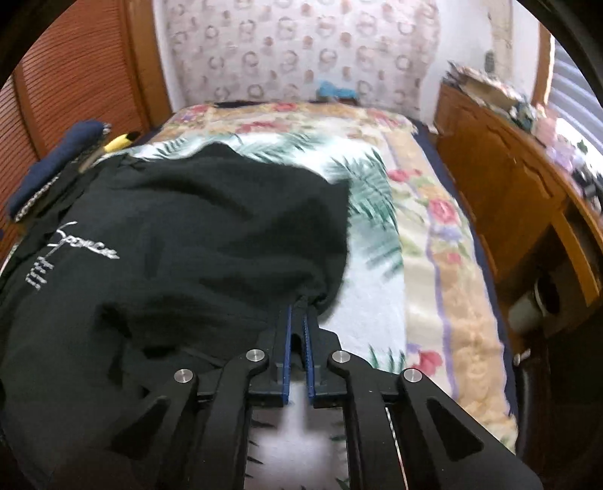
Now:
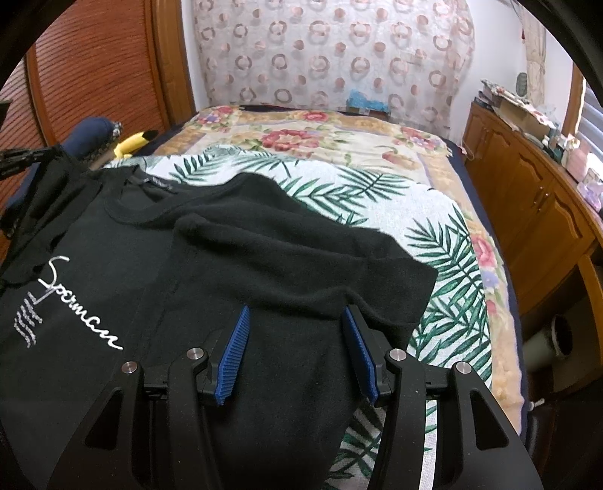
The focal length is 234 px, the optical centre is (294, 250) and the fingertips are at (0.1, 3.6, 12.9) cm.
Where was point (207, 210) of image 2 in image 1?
[180, 168]
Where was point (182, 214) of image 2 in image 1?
[163, 172]
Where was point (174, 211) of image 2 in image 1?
[157, 172]
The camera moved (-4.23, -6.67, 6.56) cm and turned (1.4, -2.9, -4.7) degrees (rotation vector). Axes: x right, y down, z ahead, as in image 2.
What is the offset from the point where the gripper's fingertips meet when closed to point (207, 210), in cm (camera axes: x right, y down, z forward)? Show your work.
Same point in image 1: (180, 168)
Lens distortion: too large to triangulate
Estimated depth ≈ 16.1 cm
Right of the camera ≈ -6.4 cm
Down from the camera ≈ -2.9 cm
Offset = (right, down, depth) - fingertips = (-6.4, -2.9, 16.1) - (0.1, 3.6, 12.9) = (-6.5, -6.5, 3.2) cm
Would the fingertips close on that exact spot? no
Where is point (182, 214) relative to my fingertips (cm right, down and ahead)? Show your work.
Same point in image 1: (163, 172)
Lens distortion: too large to triangulate
Estimated depth ≈ 16.8 cm
Right of the camera ≈ -8.9 cm
Down from the camera ≈ -2.9 cm
Offset = (right, down, depth) - fingertips = (-8.9, -2.9, 16.8) - (0.1, 3.6, 12.9) = (-9.0, -6.5, 3.9) cm
Would the fingertips close on that exact spot? no
